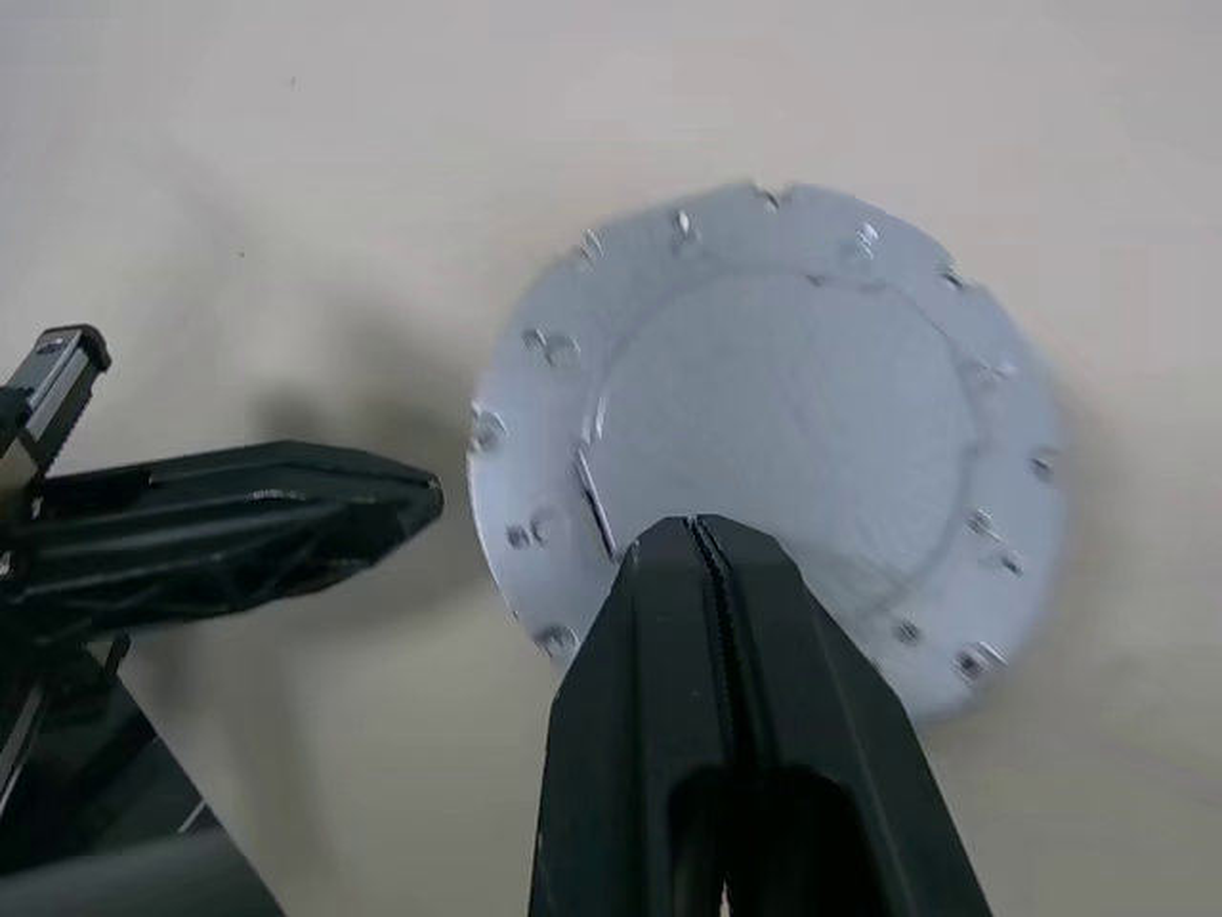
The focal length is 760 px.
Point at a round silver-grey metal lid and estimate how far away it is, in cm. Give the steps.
Pixel: (778, 363)
Opposite edges: (478, 395), (1053, 481)
Size in the image = √((1053 - 478)² + (481 - 395)²) = 581 px
Actual size ≈ 8.2 cm
Distance from the camera = focal length × actual size / size in the image = 760 × 8.2 / 581 = 10.7 cm
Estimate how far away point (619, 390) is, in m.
0.109
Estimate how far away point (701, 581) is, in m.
0.077
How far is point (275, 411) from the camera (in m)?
0.223
